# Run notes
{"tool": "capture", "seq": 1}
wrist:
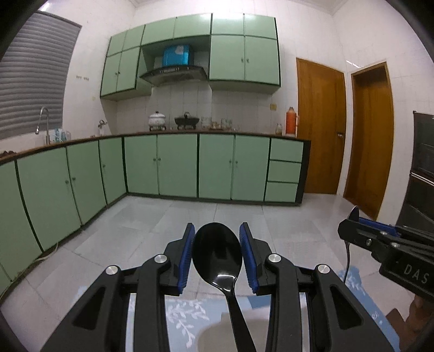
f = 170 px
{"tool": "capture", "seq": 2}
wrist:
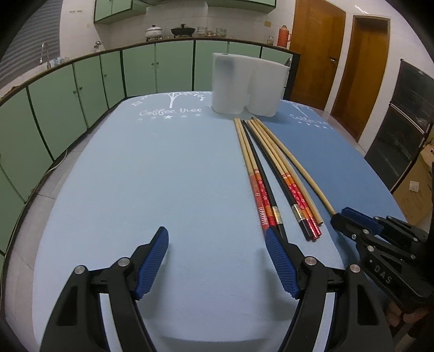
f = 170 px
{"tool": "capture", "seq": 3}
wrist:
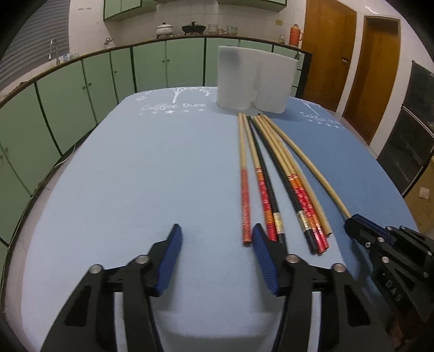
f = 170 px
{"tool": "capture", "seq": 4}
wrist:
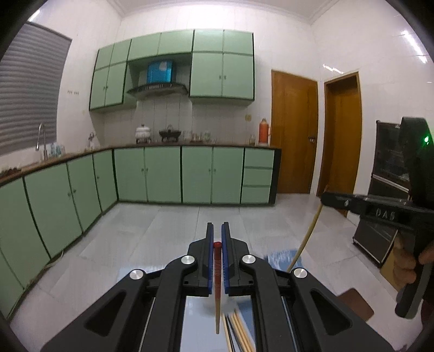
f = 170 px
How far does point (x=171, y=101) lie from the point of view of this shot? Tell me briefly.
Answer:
Roughly 2.15 metres from the viewpoint.
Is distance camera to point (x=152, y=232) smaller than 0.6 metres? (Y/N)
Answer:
N
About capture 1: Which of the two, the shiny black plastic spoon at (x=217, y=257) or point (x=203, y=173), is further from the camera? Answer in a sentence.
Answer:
Point (x=203, y=173) sits farther back.
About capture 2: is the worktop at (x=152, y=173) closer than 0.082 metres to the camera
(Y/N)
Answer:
N
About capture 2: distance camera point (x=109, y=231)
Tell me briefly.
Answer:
Maybe 0.13 metres.
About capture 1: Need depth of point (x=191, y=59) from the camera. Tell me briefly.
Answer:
Close to 1.68 metres.
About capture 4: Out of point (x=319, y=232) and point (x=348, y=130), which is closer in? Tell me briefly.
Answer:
Closer: point (x=319, y=232)
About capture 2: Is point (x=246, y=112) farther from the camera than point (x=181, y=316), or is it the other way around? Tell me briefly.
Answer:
Point (x=246, y=112), I'd say.
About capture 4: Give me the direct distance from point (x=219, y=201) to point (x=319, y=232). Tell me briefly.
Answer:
Somewhere around 1.25 metres.
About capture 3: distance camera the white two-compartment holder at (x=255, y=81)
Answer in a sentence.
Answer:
It's roughly 0.25 metres from the lens.
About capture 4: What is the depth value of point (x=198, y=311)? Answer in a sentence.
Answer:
The camera is 0.31 metres from point (x=198, y=311).
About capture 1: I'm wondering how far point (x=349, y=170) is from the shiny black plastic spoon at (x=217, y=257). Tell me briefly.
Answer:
Roughly 2.71 metres in a straight line.
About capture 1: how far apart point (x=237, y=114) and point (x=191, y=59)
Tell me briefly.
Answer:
Around 0.99 metres.
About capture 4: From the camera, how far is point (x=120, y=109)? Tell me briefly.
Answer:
Roughly 2.07 metres from the viewpoint.
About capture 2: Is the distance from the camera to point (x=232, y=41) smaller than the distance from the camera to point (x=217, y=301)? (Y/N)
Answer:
N
